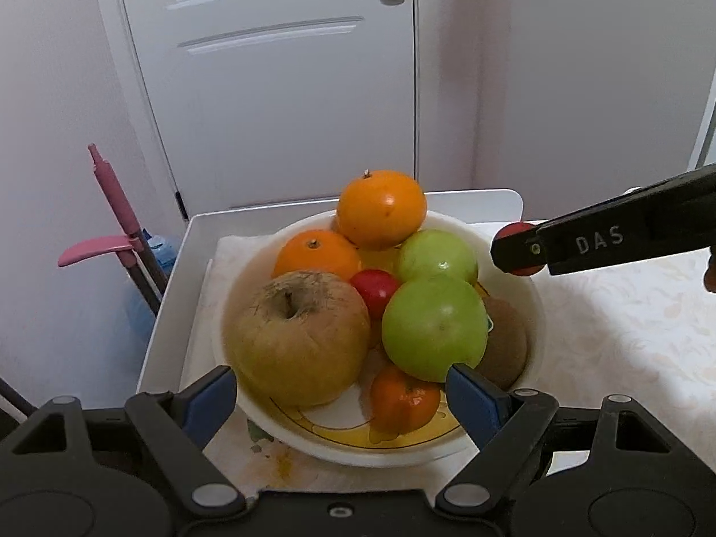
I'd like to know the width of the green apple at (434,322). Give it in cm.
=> 4.9 centimeters.
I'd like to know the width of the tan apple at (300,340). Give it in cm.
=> 6.5 centimeters.
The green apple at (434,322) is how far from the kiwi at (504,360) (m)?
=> 0.058 meters.
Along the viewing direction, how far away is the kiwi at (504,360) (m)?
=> 0.209 meters.
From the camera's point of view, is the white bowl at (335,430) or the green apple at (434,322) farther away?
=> The white bowl.
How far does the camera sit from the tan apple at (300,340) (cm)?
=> 19.4 centimeters.
